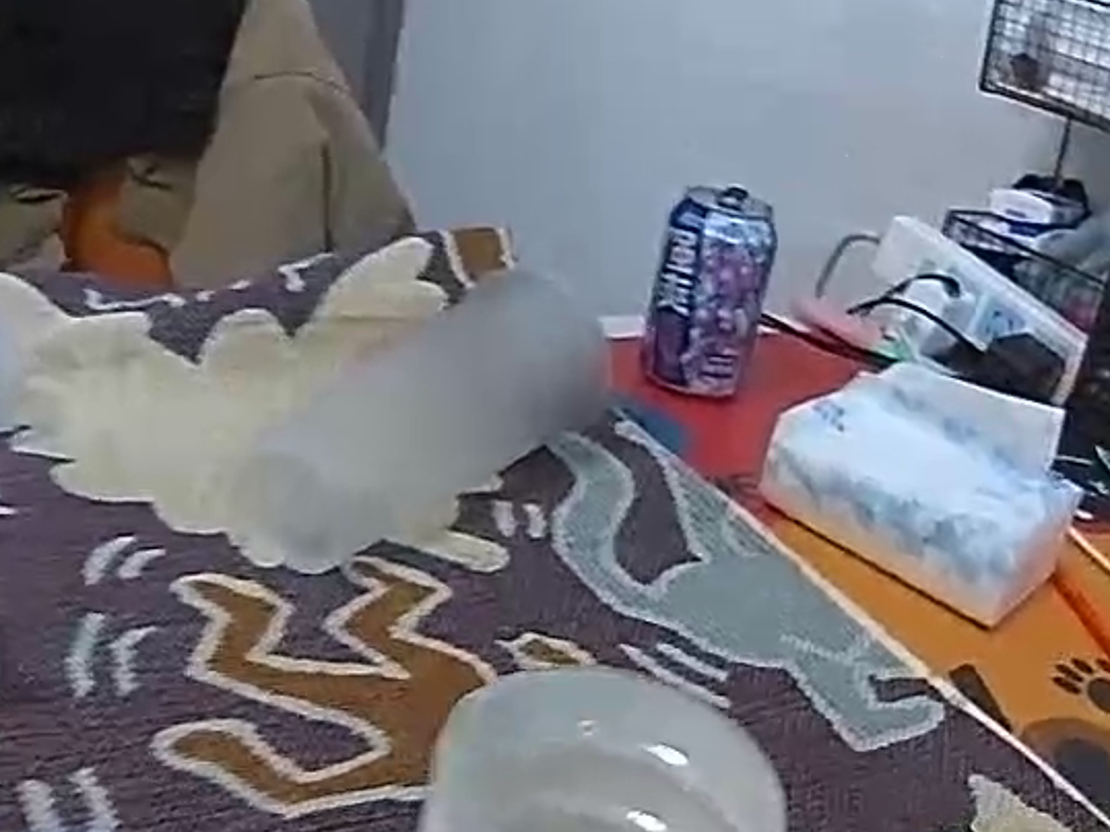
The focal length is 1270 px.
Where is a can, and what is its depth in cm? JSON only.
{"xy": [719, 232], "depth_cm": 68.2}
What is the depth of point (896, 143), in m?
1.154
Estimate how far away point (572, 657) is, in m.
0.475
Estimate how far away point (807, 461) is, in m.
0.588
